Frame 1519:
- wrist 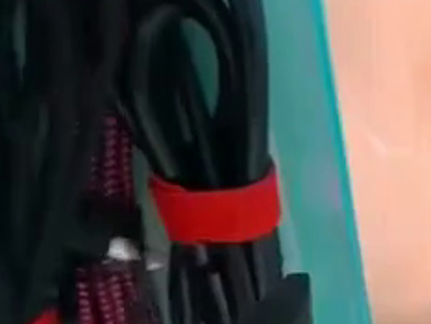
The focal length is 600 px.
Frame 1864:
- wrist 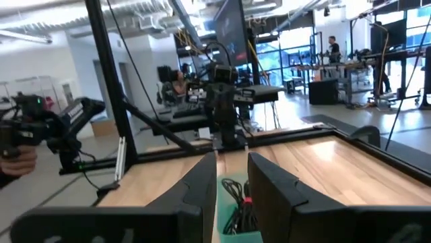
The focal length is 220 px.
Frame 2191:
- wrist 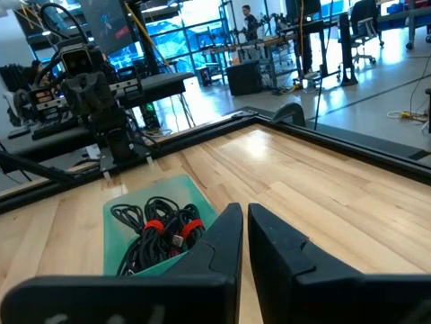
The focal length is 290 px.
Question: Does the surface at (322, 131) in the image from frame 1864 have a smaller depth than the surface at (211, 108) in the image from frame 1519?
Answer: nope

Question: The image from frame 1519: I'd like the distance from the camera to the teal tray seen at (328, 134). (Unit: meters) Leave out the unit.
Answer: 0.150

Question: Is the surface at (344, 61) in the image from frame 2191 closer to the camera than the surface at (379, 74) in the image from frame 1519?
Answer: nope

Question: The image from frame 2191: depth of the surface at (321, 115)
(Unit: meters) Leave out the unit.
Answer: 3.173

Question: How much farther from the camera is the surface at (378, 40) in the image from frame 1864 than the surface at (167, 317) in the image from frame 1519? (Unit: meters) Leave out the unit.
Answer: 3.542

